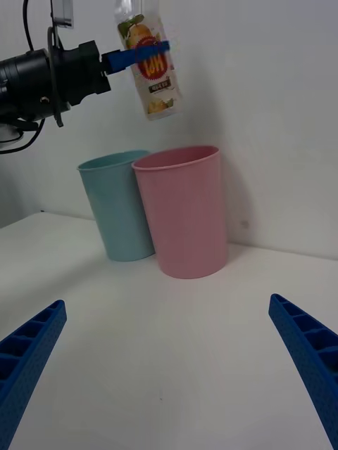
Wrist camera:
End to end, the pink bin spans about 0.265 m.
The breadth of the pink bin is about 0.144 m.
The picture puts the bottle at a depth of 0.372 m.
